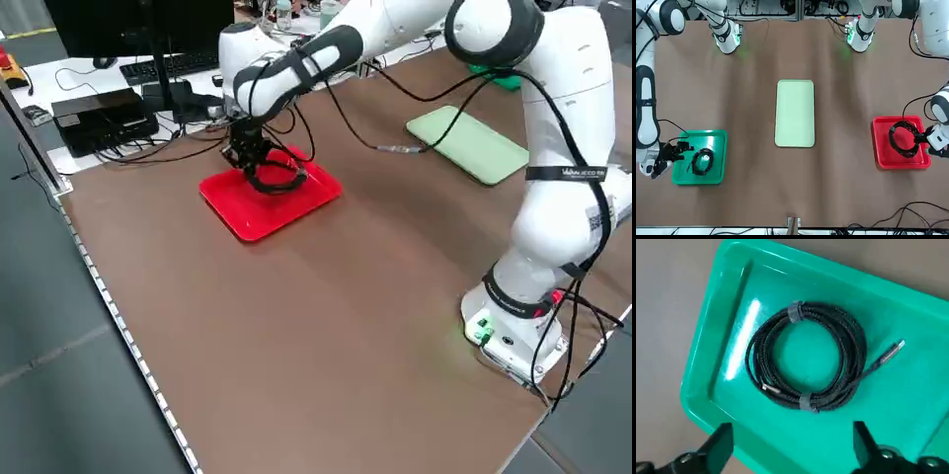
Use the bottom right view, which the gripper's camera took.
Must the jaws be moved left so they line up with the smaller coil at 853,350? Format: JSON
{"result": false}
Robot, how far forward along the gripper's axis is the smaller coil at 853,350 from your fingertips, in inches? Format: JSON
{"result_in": 2}
